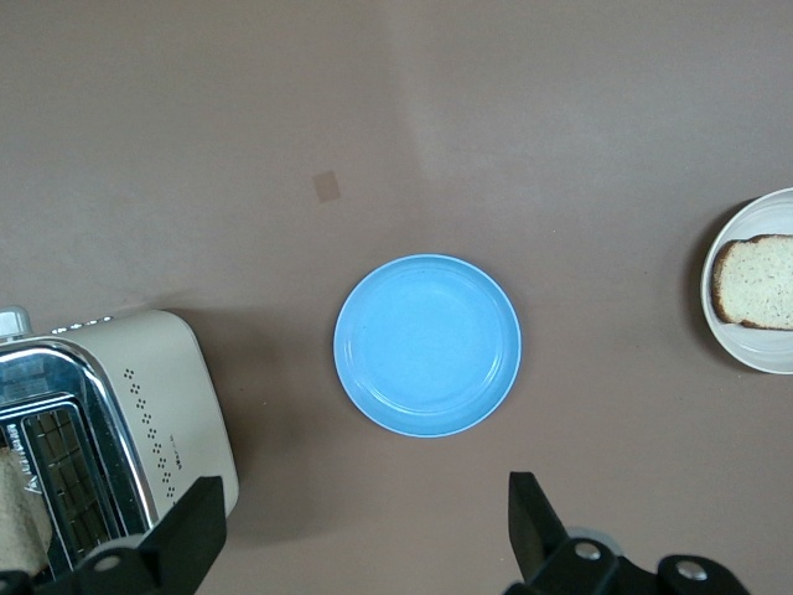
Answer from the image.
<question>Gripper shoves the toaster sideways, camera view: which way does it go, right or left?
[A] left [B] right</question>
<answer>A</answer>
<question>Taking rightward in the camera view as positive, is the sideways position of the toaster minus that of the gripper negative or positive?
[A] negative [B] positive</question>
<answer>A</answer>
